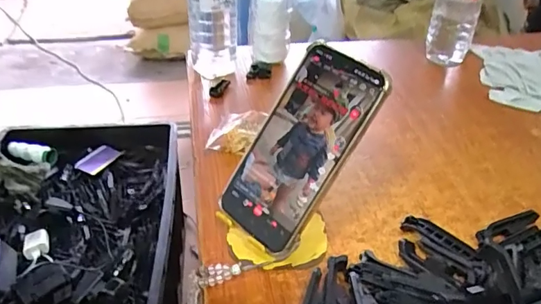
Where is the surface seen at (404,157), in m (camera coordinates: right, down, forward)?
(0.158, 0.006, 0.560)

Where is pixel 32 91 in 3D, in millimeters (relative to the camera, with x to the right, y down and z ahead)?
(-1020, -260, 2004)

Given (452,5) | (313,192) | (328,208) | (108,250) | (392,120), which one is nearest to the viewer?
(313,192)

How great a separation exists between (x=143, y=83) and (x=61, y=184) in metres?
1.041

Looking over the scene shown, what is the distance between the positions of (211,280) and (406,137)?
1.090 feet

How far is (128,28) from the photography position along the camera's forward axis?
88.88 inches

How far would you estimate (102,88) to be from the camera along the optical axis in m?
1.999

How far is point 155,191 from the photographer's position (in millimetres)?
1008

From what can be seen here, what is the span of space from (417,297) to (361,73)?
17.5 centimetres

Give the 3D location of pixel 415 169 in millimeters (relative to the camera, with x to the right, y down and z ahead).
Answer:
(164, 20, 535)

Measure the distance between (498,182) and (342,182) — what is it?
171 millimetres

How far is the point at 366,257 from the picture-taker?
0.405 metres

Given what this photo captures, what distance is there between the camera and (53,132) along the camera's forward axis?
1.103 m

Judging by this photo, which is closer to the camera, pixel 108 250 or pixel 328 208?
pixel 328 208

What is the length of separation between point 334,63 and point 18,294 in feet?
1.958

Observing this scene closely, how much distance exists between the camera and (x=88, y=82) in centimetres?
200.5

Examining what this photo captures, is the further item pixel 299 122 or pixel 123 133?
pixel 123 133

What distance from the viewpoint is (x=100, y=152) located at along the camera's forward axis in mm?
1117

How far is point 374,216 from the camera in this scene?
47.0 centimetres

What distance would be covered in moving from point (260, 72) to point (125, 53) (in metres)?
1.568

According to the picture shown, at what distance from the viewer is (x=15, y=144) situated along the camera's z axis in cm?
108.4

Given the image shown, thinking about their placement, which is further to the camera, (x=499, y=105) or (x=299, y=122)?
(x=499, y=105)

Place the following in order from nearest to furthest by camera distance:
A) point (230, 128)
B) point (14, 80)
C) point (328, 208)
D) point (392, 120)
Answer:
1. point (328, 208)
2. point (230, 128)
3. point (392, 120)
4. point (14, 80)
